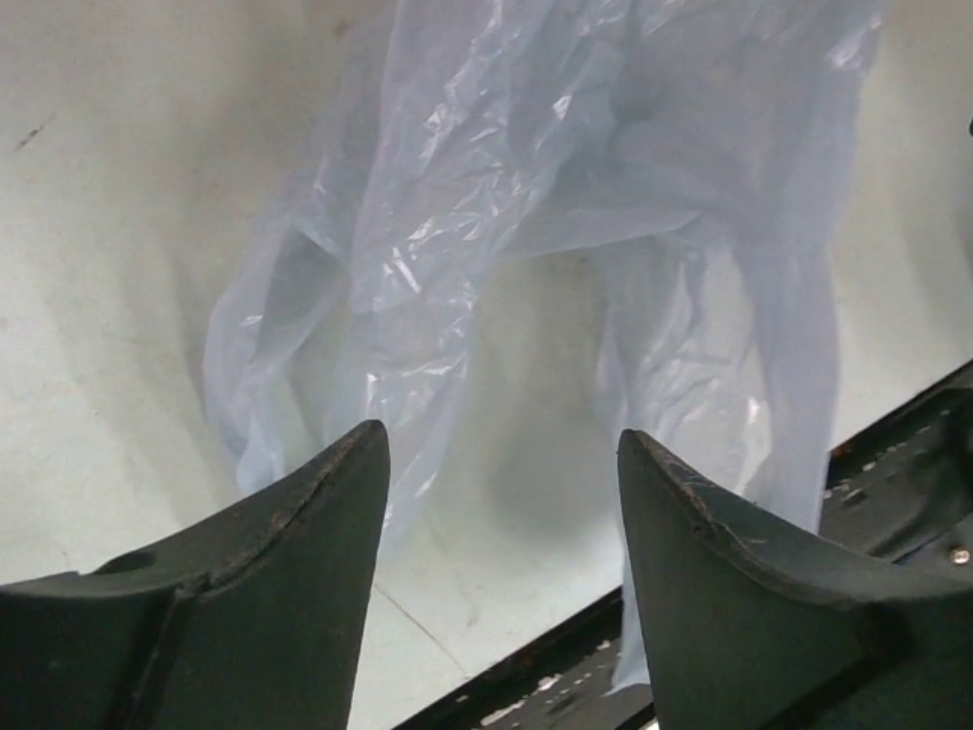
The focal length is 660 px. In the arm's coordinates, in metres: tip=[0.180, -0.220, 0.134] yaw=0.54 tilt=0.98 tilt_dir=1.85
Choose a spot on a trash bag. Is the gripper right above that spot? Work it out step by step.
Trash bag: pixel (616, 128)
Spot straight below the gripper: (389, 425)
Offset right in the picture ~ 0.077 m
Offset up in the picture ~ 0.115 m
Picture right, in the arm's axes = (cos(yaw), sin(yaw)) = (cos(0.54), sin(0.54)) = (0.858, 0.514)
Picture up, in the arm's axes = (-sin(yaw), cos(yaw)) = (-0.514, 0.858)
Move = offset right * picture right + offset up * picture up = 0.077 * (0.858, 0.514) + 0.115 * (-0.514, 0.858) = (0.007, 0.138) m
Goal = tip + move = (0.180, -0.220) + (0.007, 0.138) = (0.187, -0.082) m
Length of the move = sqrt(0.007**2 + 0.138**2) = 0.138 m
Lined up (within 0.02 m)? 0.138 >= 0.02, so no
